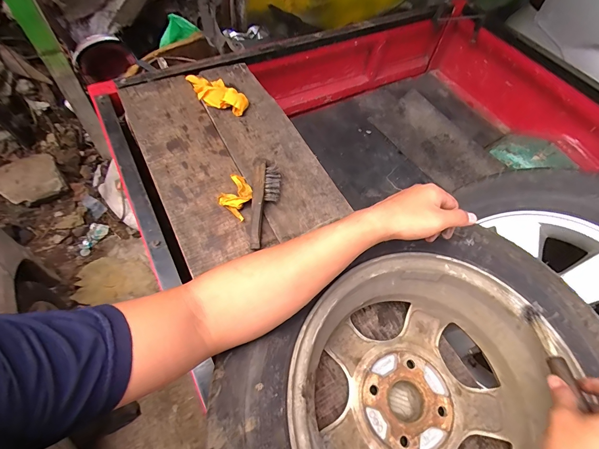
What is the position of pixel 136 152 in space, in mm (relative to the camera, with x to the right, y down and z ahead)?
(-456, -203, 872)

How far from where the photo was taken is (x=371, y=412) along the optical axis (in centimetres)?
44.6

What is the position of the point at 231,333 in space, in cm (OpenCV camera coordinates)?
(-7.0, 11.2, 32.0)

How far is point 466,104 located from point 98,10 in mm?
1581

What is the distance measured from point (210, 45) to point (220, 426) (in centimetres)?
130.3

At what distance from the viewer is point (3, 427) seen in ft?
0.617

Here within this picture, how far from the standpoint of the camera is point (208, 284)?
323mm

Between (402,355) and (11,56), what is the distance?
1.807 m

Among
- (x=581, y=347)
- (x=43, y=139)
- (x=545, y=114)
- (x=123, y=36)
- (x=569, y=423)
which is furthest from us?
(x=43, y=139)

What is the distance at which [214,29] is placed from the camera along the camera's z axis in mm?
1230

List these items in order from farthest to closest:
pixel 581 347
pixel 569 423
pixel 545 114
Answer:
pixel 545 114
pixel 581 347
pixel 569 423

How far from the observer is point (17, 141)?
145.5 centimetres

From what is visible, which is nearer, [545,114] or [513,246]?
[513,246]

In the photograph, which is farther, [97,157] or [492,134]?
[97,157]

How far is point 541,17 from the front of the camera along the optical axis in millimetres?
1323

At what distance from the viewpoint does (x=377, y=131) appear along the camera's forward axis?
122.2 centimetres

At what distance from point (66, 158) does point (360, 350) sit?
5.306 feet

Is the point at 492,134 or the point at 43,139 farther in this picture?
the point at 43,139

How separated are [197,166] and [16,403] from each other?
20.44 inches

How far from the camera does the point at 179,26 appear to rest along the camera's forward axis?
48.63 inches

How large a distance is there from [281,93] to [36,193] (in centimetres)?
120.6

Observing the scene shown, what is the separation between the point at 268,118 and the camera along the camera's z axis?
73.9cm

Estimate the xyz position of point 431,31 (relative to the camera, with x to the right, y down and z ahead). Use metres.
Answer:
(0.544, -0.795, 1.280)
